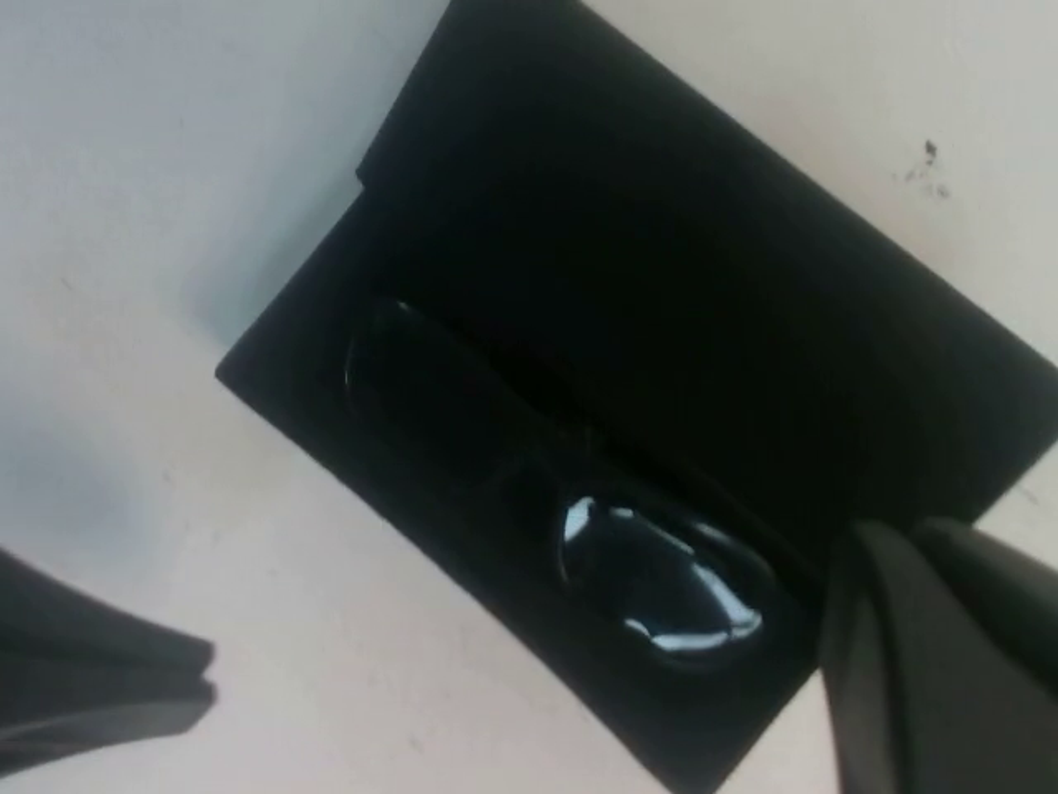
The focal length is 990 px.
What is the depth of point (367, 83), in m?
0.302
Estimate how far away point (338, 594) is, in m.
0.288
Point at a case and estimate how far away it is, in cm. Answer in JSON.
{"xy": [695, 282], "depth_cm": 23.2}
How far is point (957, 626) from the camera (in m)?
0.090
